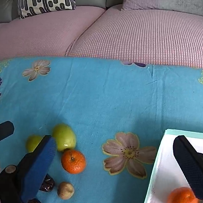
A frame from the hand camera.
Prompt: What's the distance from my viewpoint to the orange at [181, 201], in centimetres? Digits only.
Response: 13.2

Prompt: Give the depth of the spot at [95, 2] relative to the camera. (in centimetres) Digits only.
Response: 77.0

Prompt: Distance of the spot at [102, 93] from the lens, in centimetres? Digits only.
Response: 29.7

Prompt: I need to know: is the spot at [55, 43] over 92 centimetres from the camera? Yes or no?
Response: No.

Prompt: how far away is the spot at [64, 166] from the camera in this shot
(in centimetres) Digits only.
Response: 20.1

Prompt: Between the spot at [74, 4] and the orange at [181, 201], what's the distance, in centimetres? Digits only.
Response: 88.6

